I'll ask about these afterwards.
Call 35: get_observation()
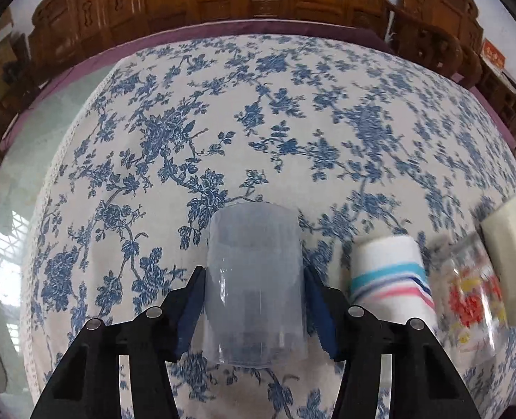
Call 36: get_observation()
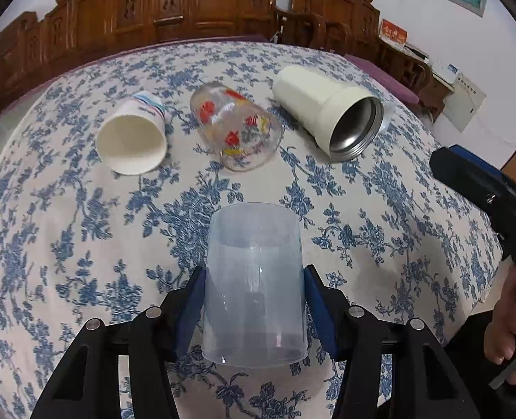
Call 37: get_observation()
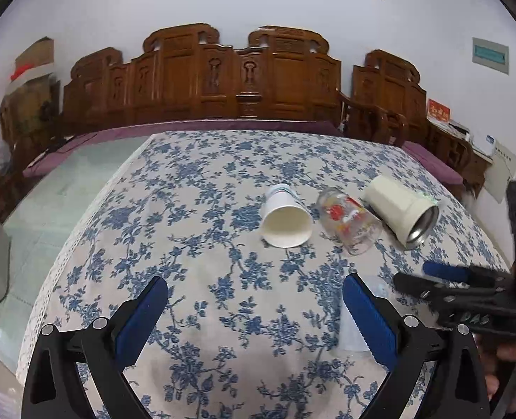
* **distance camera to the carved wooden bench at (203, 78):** 115.3 cm
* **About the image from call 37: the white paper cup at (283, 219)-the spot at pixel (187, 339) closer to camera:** the spot at pixel (187, 339)
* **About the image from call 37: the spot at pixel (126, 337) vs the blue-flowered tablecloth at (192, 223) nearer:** the spot at pixel (126, 337)
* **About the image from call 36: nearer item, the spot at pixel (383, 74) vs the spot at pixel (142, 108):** the spot at pixel (142, 108)
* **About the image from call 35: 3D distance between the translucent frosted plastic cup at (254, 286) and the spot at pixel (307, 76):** 28.4 cm
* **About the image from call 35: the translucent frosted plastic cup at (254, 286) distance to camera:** 9.7 cm
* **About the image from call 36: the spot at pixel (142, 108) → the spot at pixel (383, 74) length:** 137.2 cm
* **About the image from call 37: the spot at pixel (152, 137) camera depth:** 65.1 cm
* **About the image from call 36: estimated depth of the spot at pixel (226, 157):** 22.0 cm
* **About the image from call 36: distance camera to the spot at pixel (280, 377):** 11.9 cm
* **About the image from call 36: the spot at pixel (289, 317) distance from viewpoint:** 9.3 cm
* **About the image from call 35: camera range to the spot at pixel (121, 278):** 14.5 cm
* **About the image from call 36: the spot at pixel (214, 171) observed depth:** 21.0 cm
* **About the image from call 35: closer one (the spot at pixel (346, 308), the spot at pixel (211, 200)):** the spot at pixel (346, 308)
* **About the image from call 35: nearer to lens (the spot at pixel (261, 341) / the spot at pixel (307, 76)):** the spot at pixel (261, 341)
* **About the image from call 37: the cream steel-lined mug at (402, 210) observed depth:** 29.1 cm
